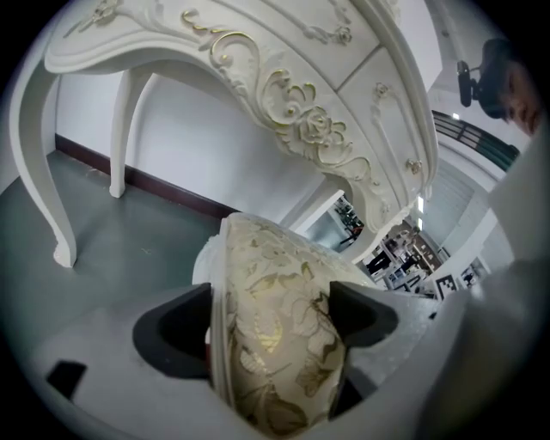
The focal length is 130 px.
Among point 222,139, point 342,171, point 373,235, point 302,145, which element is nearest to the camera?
point 302,145

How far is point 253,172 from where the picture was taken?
22.76 inches

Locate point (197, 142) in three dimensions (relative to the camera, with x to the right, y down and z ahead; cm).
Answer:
(-31.2, -32.1, 43.7)

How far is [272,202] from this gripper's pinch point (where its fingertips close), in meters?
0.624

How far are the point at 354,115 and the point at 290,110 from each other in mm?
83

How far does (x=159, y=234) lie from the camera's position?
1.484 ft

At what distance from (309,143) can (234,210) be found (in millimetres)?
643

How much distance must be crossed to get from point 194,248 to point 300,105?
61.6 centimetres

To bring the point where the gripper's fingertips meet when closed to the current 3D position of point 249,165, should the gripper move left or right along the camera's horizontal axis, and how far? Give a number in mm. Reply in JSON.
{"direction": "left", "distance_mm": 116}

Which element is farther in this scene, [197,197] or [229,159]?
[197,197]

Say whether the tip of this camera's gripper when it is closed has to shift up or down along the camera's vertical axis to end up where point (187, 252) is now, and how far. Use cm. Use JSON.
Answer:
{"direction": "down", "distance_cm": 8.4}

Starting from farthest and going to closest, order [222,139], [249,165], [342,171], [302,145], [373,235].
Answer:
[249,165] → [222,139] → [373,235] → [342,171] → [302,145]

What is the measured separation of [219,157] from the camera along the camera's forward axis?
0.503 meters

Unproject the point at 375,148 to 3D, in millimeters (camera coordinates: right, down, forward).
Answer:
(146, -103, 142)

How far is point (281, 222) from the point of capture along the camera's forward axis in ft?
2.688

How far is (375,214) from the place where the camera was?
23.2cm

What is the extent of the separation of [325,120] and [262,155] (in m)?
0.474

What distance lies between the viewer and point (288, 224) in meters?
0.765

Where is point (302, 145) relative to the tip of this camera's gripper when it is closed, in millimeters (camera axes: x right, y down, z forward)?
(22, -133, 14)

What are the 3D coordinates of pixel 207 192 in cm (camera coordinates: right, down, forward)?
(-33.2, -14.3, 60.3)

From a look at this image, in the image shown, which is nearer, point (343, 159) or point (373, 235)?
point (343, 159)

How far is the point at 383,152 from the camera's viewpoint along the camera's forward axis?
0.147 metres

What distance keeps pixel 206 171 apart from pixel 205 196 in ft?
0.458

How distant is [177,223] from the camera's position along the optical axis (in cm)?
54.1

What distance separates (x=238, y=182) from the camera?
1.971 feet

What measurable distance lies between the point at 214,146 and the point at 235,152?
0.094m

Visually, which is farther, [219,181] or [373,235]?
[219,181]
